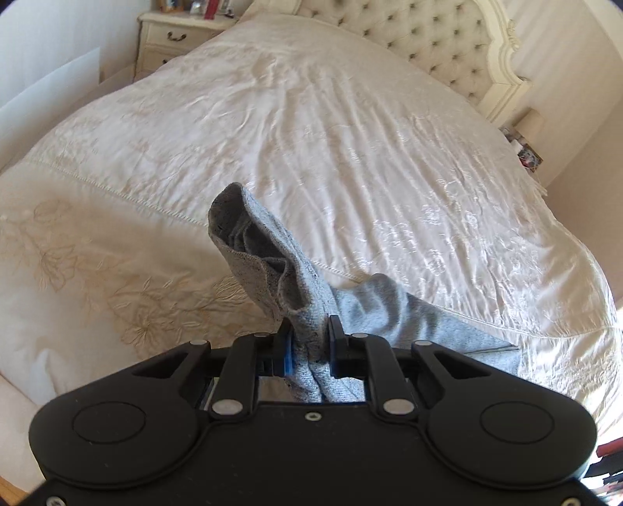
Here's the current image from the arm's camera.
nearer the camera? the spot at pixel column 83, row 397 or the grey sweatpants @ column 272, row 272
Answer:
the spot at pixel column 83, row 397
Is the bed @ column 350, row 136 nearer to the point the photo was taken from than the spot at pixel column 406, row 223? Reply YES or NO.
Answer:
NO
I want to know how far the spot at pixel column 544, row 137 is from the camera.
Answer:
approx. 155.6 cm
Which sits closer to the camera, the spot at pixel column 377, row 312 or the spot at pixel column 414, row 133, in this frame?
Answer:
the spot at pixel column 377, row 312
which one closer to camera, the spot at pixel column 163, row 118 or the spot at pixel column 157, row 322?
Answer:
the spot at pixel column 157, row 322
Judging from the image, how far is the bed @ column 350, row 136 from the grey sweatpants @ column 272, row 272?
Answer:
approx. 55.4 cm
